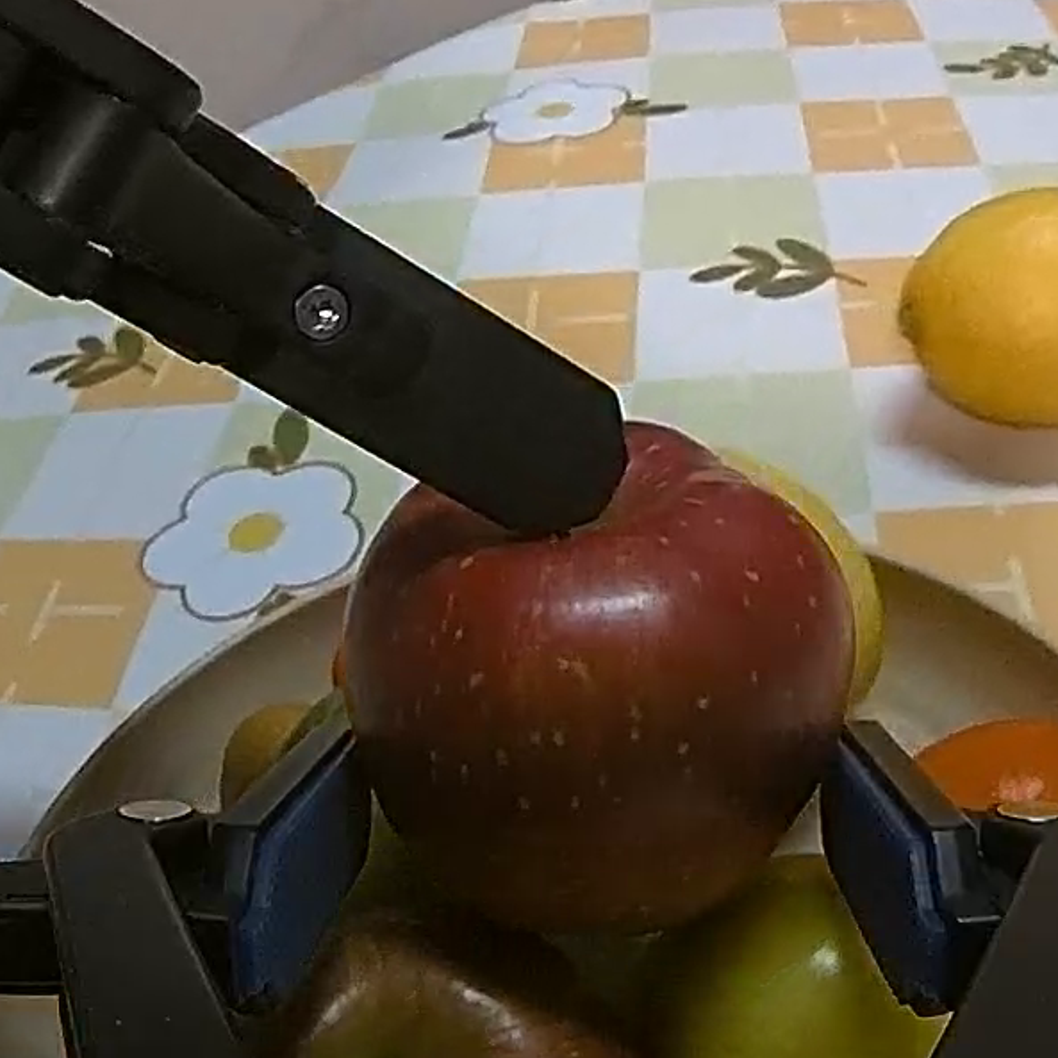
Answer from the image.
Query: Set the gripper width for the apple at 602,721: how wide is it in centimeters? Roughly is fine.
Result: 5 cm.
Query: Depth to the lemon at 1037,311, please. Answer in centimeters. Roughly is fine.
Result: 28 cm.
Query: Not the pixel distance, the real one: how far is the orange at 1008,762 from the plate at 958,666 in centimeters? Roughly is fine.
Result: 4 cm.
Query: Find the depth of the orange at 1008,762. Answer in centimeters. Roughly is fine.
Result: 19 cm.
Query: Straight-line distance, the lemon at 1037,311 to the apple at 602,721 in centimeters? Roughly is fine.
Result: 19 cm.
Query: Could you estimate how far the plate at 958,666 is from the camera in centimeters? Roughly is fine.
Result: 23 cm.
